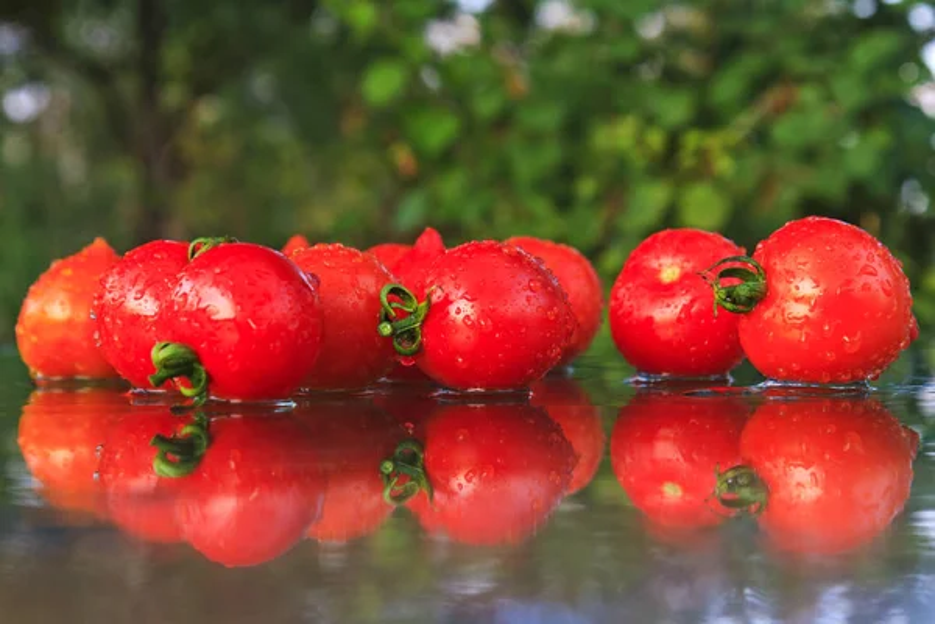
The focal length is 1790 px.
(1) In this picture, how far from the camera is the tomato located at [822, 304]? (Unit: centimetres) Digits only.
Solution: 59.9
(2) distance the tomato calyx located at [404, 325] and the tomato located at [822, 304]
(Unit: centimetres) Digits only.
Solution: 14.0
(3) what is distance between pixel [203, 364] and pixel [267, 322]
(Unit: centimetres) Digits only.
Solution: 2.4
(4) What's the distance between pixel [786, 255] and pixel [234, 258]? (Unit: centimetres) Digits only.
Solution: 18.7
